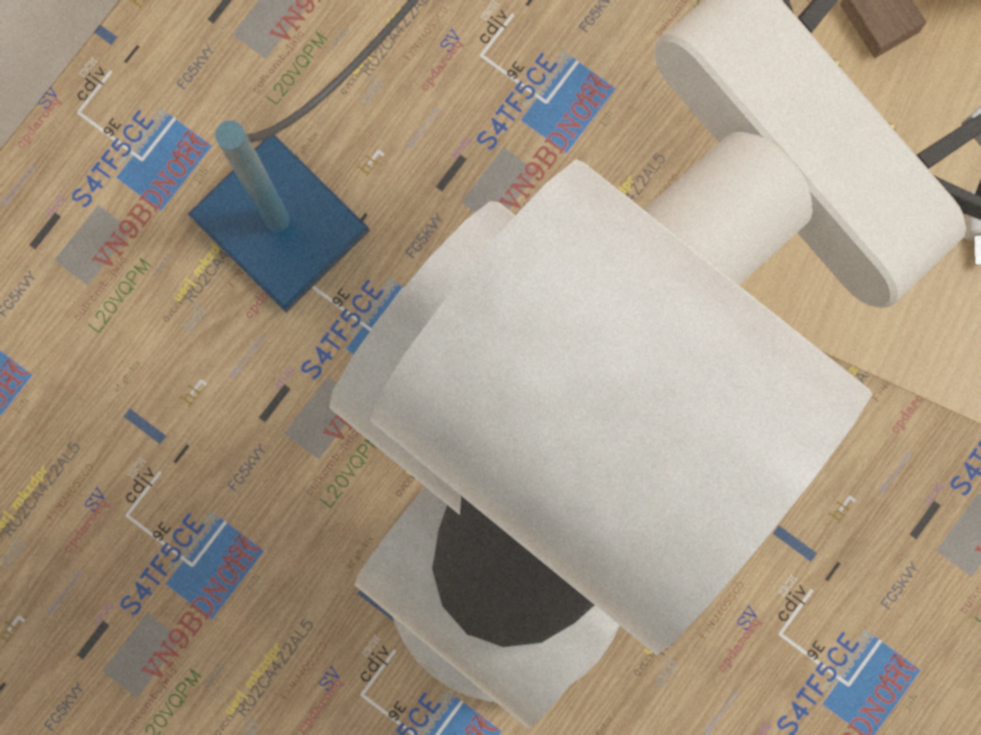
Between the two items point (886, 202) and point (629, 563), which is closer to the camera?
point (629, 563)

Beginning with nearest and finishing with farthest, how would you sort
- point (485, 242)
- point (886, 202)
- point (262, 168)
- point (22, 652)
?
point (485, 242) → point (886, 202) → point (262, 168) → point (22, 652)

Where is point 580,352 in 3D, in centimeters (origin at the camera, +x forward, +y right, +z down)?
(55.3, 2.5, -0.4)

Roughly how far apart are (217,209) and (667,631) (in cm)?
64.7

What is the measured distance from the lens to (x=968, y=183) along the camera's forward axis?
117.1 cm

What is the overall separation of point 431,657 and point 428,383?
22.15 inches

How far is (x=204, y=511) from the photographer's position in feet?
3.778

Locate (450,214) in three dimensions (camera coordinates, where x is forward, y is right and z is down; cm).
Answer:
(117.3, -2.3, -9.0)

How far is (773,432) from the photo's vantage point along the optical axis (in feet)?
1.810

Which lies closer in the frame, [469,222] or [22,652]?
[469,222]

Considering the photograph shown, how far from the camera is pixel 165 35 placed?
3.898 feet

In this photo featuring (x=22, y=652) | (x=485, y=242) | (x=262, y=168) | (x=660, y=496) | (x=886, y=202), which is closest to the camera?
(x=660, y=496)

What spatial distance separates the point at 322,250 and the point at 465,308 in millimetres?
609

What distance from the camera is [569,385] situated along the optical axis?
1.811 ft

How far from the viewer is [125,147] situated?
1179 millimetres

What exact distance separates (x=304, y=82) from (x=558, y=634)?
41.6cm

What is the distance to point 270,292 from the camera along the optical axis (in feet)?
3.781

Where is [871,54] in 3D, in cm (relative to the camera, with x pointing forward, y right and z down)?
(118.1, 22.5, -18.5)

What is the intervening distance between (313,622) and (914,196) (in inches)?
19.18

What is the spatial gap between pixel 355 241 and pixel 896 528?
1.156 feet

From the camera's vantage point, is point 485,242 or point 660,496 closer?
point 660,496

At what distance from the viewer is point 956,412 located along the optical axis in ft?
3.788

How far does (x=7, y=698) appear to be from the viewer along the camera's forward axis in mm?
1139
